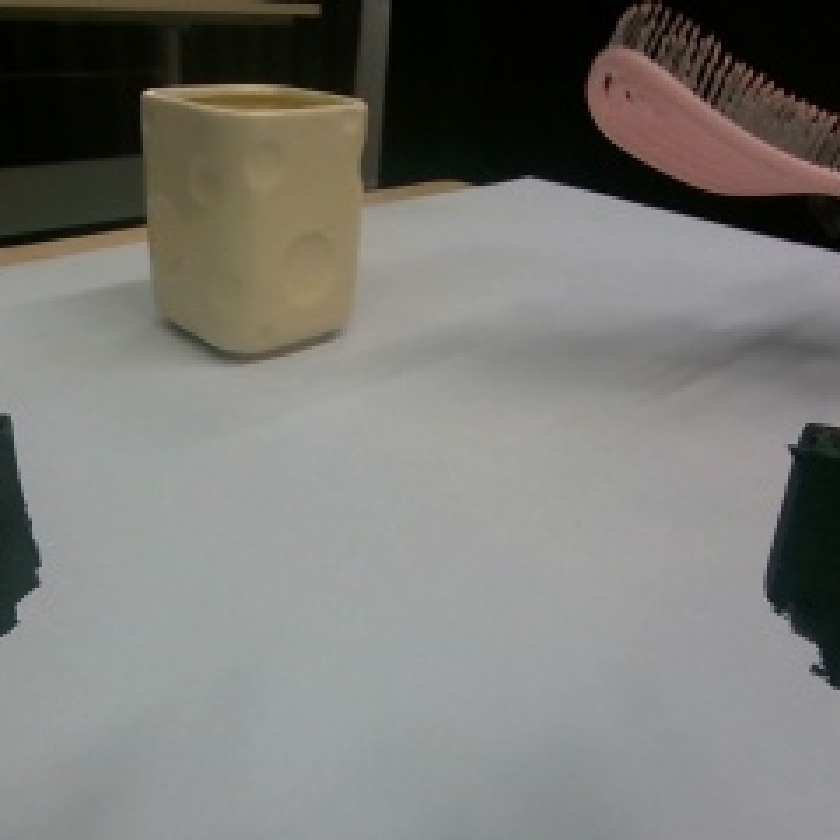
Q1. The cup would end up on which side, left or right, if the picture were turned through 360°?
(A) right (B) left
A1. B

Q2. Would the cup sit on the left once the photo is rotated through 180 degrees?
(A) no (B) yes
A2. A

